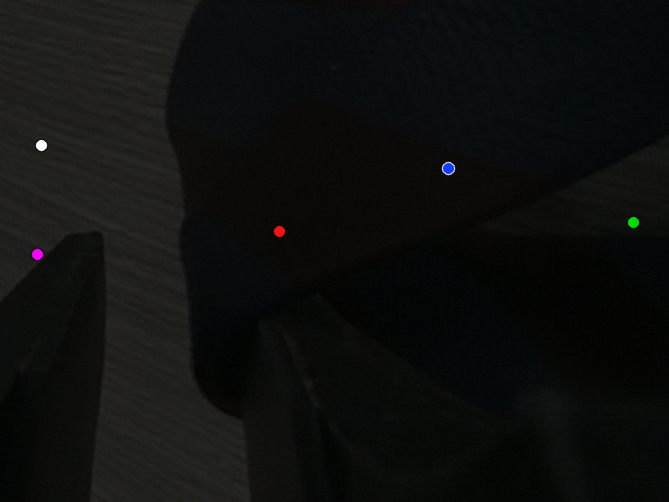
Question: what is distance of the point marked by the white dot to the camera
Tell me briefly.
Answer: 251 millimetres or so.

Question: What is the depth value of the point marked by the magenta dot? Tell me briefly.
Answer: I'd say 250 millimetres.

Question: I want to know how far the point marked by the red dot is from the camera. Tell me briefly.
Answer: About 117 millimetres.

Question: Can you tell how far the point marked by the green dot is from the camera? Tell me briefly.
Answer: Depth: 184 millimetres.

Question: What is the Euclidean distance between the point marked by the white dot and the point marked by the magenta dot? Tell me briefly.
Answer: That's roughly 29 millimetres.

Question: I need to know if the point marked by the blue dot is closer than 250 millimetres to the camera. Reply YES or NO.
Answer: YES.

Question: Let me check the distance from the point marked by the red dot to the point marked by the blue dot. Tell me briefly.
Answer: Best guess: 23 millimetres.

